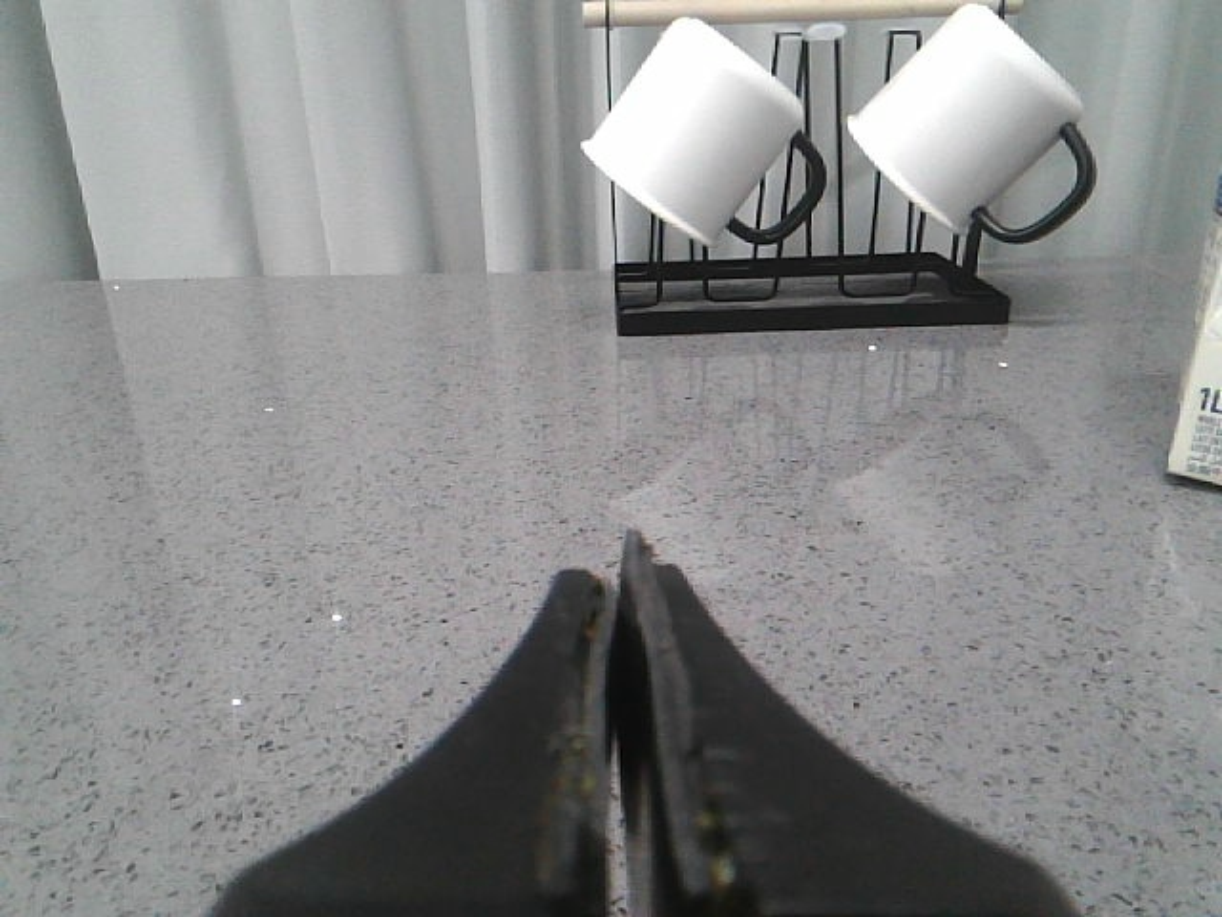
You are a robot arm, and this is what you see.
Along whichever side is longest, how long is the cup at [701, 119]? In cm, please. 12.5
Measure the width of the cup at [701, 119] from the image. In cm, please. 8.8
Compute the depth of the cup at [701, 119] in camera coordinates. In cm, please. 47.6
